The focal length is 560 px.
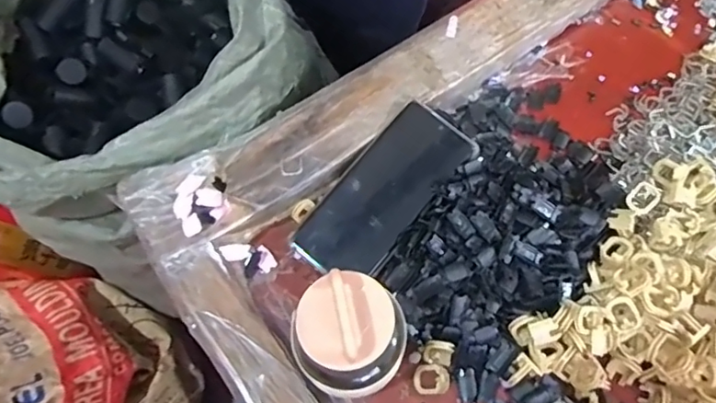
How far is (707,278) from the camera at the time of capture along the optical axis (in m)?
0.408

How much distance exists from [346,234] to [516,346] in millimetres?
159

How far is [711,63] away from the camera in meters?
0.530

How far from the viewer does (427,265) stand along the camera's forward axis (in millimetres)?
442

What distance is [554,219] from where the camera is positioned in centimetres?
44.3

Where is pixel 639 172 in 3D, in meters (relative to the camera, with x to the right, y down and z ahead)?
(0.246, -0.025, 0.475)

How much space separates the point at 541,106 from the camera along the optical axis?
1.723 ft

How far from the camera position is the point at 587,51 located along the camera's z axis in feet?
1.810

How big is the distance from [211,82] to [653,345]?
0.443 metres

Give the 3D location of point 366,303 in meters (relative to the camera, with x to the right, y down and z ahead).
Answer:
(0.005, 0.063, 0.348)

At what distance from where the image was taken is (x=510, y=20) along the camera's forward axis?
1.719ft

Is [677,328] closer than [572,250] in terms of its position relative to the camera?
Yes

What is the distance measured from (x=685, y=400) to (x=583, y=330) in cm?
8.4

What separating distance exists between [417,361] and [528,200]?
15.6 centimetres

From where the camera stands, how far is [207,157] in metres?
0.495

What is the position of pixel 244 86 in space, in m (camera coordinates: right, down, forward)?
(-0.108, -0.110, 0.538)

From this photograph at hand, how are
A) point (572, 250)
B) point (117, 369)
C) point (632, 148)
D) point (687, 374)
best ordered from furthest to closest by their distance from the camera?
point (117, 369) > point (632, 148) > point (572, 250) > point (687, 374)

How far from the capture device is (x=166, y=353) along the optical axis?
90.6cm

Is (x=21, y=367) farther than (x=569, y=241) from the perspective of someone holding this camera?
Yes

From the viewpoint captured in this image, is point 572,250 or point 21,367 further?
point 21,367

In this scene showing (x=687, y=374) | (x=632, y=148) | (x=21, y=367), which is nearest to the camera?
(x=687, y=374)

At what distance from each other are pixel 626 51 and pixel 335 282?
16.05 inches

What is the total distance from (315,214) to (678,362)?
29.7 centimetres
